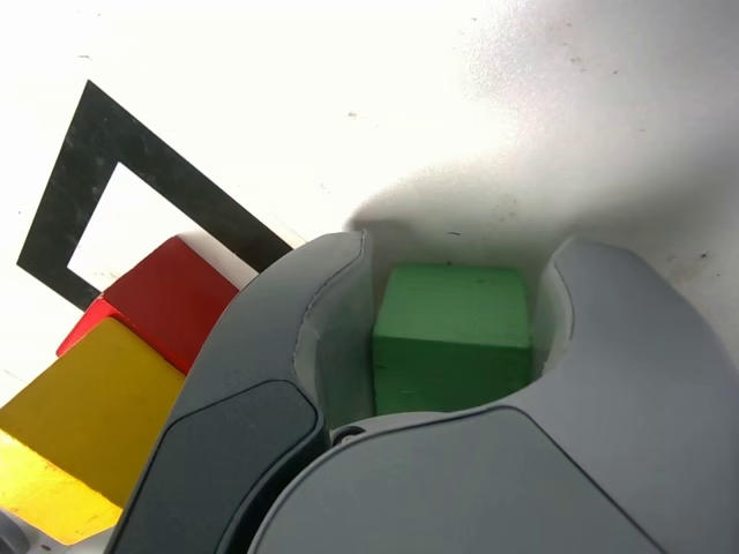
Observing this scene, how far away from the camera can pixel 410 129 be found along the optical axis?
0.127 metres

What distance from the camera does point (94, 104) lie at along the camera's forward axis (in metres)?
0.142

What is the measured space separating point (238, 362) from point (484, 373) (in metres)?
0.062

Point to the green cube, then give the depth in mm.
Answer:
(454, 335), 113 mm

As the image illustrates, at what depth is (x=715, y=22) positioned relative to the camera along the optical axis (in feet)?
0.330

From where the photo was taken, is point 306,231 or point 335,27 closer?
point 335,27

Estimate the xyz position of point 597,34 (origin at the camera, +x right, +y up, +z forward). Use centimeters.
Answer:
(5.5, 5.8, 10.6)

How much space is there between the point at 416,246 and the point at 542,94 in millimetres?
56

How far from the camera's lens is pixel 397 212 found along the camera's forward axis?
5.56 inches

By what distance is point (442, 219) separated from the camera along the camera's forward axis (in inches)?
5.49

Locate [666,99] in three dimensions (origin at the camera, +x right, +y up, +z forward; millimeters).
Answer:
(74, 44, 110)

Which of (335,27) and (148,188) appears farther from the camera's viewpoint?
(148,188)

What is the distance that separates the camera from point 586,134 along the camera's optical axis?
118 millimetres

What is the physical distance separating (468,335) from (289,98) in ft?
0.272

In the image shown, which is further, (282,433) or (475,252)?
(475,252)

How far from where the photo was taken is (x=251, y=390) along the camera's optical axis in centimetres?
7.4

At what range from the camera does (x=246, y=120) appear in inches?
5.32

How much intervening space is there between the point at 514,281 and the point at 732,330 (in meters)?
0.073
